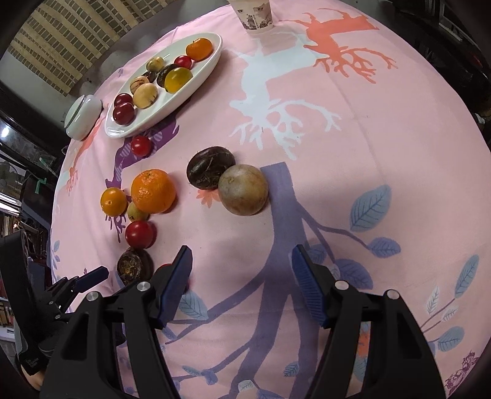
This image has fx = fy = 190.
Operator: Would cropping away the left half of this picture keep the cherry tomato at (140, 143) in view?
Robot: no
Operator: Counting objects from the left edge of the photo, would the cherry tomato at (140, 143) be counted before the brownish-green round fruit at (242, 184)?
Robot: yes
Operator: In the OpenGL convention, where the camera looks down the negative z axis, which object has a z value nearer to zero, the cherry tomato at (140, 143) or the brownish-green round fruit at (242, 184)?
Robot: the brownish-green round fruit
